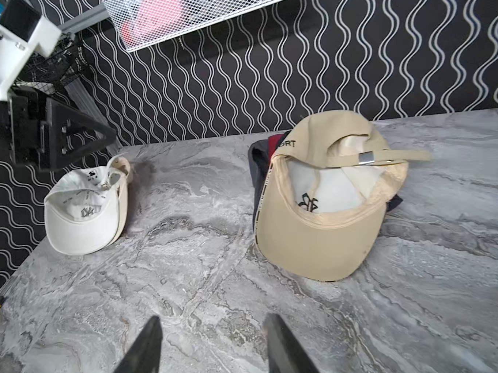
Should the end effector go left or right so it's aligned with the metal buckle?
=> Right
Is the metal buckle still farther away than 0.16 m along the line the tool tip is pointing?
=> Yes
